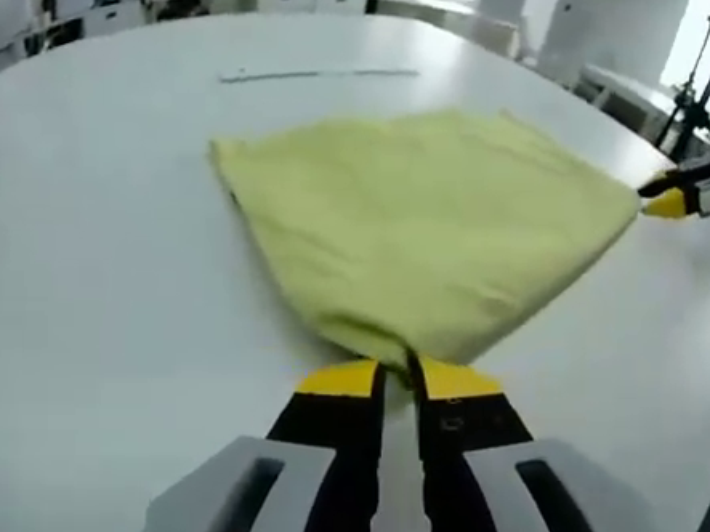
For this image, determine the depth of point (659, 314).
17.6 cm.

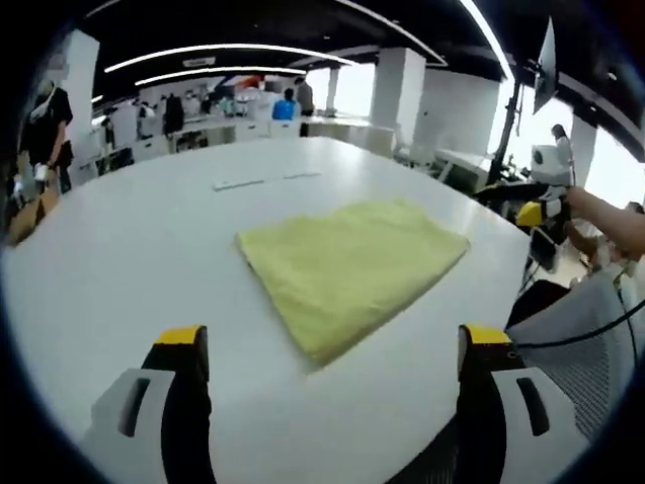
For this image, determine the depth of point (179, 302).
21.0 cm.

